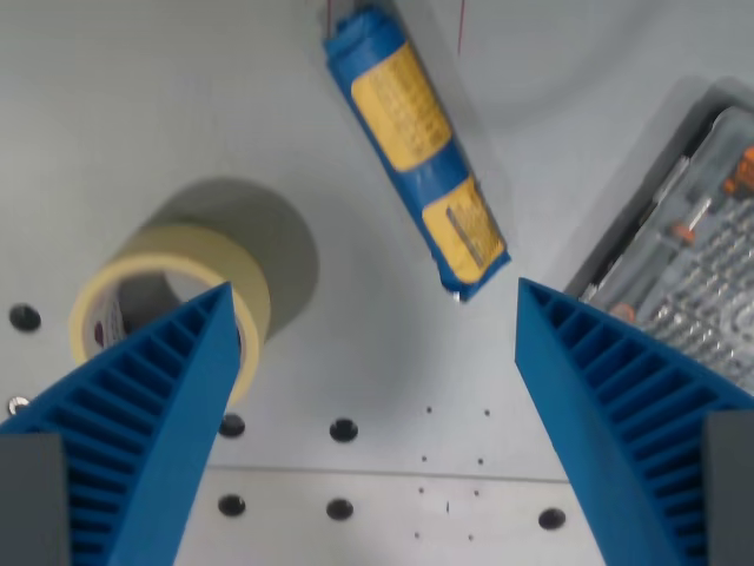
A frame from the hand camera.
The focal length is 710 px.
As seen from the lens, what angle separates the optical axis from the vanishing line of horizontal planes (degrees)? About 67 degrees
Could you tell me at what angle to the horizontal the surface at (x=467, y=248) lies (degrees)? About 6 degrees
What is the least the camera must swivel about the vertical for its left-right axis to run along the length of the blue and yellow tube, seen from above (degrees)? About 62 degrees
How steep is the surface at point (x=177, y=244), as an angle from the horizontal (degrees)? About 89 degrees
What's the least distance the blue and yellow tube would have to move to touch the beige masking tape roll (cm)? About 8.7 centimetres
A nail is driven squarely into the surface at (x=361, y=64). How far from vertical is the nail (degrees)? About 17 degrees
